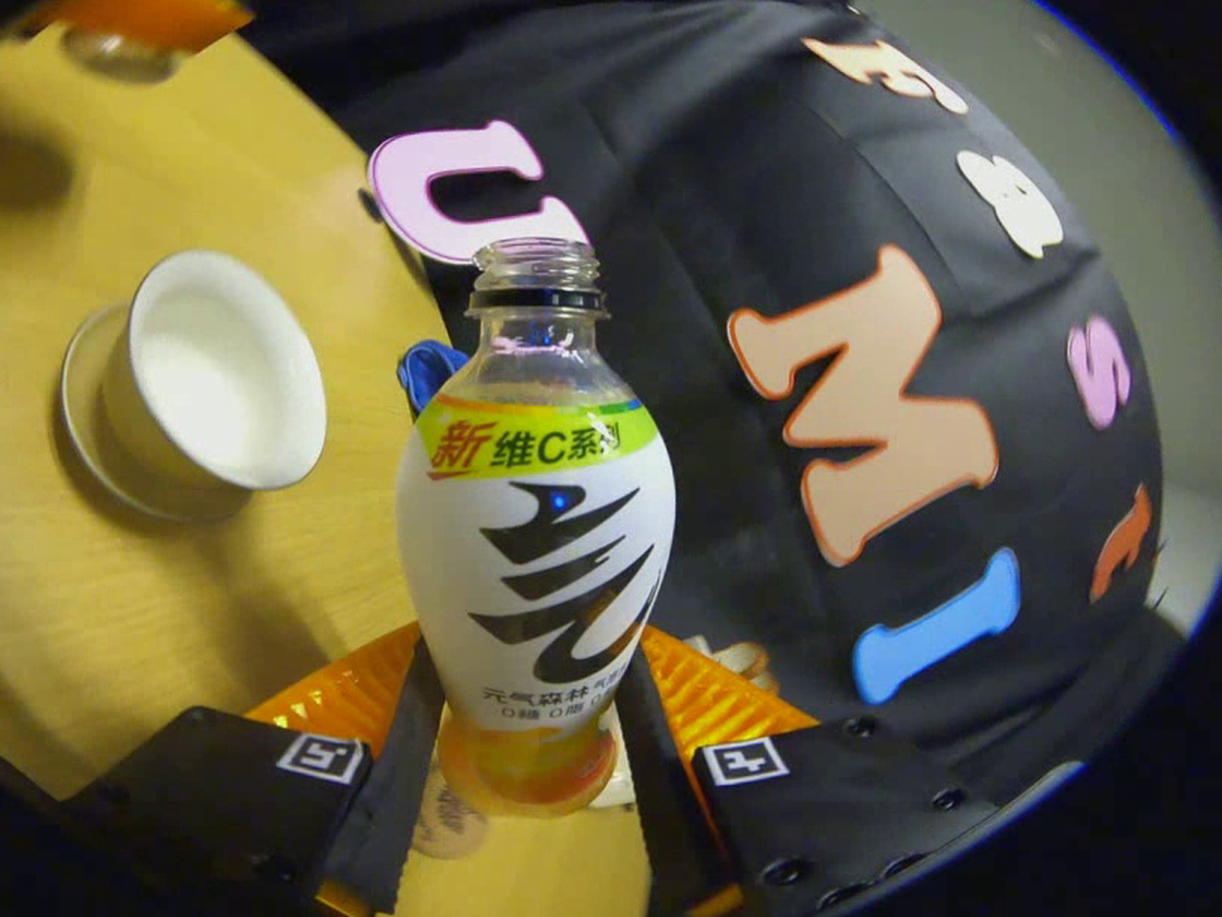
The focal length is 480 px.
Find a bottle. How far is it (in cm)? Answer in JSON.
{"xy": [535, 468], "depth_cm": 8.1}
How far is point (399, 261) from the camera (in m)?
0.666
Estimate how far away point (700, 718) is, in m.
0.081
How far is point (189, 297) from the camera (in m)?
0.157
